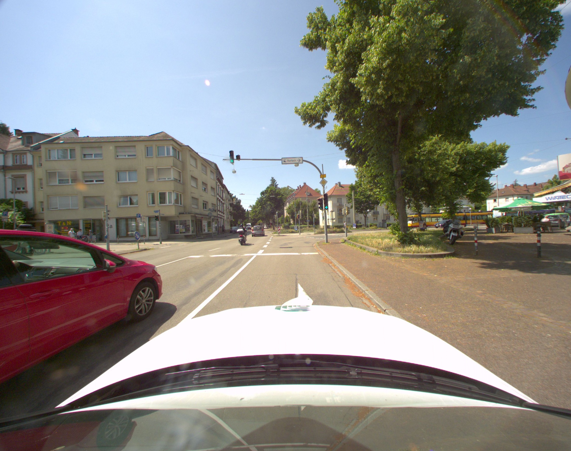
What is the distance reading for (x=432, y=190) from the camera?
14.6 m

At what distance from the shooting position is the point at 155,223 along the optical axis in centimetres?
2630

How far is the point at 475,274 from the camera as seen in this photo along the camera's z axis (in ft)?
16.4

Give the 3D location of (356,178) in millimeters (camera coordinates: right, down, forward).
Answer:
(6177, -4182, 19553)

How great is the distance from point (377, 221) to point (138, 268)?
69.6 meters

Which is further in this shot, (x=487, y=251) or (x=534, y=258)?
(x=487, y=251)

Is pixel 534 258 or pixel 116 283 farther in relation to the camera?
pixel 534 258

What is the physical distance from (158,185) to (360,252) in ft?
84.7

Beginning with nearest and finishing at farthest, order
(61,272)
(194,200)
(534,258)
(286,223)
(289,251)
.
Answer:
(61,272) → (534,258) → (289,251) → (194,200) → (286,223)

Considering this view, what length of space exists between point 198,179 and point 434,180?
98.5 feet

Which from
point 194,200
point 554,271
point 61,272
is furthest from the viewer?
point 194,200

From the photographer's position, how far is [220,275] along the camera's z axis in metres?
6.45

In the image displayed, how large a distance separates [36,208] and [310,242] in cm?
3659

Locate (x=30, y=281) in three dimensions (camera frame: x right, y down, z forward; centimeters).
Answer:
(-251, 55, 207)

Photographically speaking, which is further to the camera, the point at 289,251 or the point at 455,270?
the point at 289,251

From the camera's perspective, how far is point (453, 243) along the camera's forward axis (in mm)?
11075

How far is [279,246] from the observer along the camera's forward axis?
14.4m

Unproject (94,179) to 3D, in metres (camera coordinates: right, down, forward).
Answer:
(-23.68, -5.32, 25.95)

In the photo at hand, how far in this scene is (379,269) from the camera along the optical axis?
250 inches

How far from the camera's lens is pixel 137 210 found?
25.9 metres

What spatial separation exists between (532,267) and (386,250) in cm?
390

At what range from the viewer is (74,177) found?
85.1ft

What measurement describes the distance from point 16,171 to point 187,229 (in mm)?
23190
